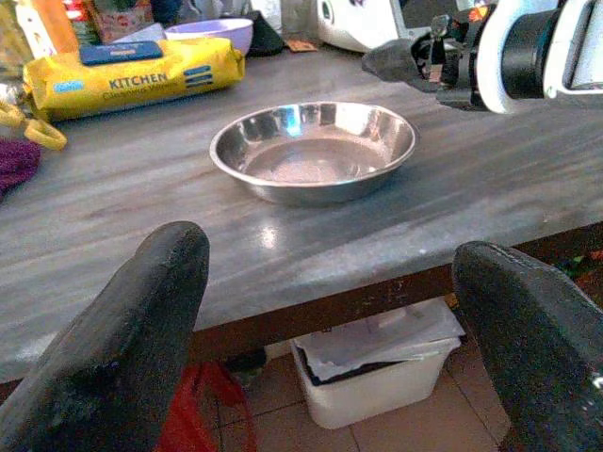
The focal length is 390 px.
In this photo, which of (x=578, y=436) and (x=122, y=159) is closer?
(x=578, y=436)

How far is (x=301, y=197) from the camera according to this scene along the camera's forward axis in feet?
0.832

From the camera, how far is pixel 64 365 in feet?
0.181

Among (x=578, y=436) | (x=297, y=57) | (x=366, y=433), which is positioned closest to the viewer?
(x=578, y=436)

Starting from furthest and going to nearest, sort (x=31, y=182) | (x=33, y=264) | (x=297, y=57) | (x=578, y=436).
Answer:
(x=297, y=57) > (x=31, y=182) > (x=33, y=264) > (x=578, y=436)

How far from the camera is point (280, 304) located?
207 mm

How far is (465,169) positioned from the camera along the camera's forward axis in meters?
0.289

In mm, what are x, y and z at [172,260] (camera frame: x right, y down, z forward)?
(-28, 7, 80)

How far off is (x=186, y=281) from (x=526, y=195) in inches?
9.76

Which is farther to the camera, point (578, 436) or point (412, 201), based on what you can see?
point (412, 201)

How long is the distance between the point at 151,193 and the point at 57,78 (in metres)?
0.229

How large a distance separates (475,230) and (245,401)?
0.759m

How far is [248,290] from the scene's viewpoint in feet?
0.677

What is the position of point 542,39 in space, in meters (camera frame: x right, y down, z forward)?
(0.123, -0.097, 0.197)

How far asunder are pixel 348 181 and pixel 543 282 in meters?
0.173

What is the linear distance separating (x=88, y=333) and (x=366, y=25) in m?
0.579

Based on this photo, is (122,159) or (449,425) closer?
(122,159)

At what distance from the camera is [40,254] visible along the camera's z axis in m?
0.240

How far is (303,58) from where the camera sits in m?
0.627

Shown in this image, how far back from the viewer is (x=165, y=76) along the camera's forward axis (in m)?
0.441

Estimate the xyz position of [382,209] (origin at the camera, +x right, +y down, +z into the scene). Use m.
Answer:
(0.052, -0.010, 0.255)

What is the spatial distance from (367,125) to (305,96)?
0.536 feet

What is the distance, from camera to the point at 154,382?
0.223 feet
